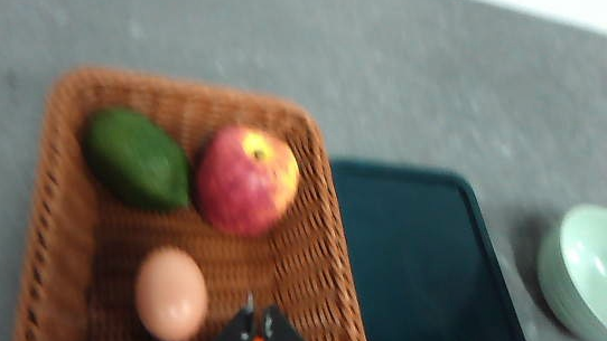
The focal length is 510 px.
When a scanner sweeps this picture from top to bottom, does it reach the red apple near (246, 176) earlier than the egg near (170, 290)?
yes
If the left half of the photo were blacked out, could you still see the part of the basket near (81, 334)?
no
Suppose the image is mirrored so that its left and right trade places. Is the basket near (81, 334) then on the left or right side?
right
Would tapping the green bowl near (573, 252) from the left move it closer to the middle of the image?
no
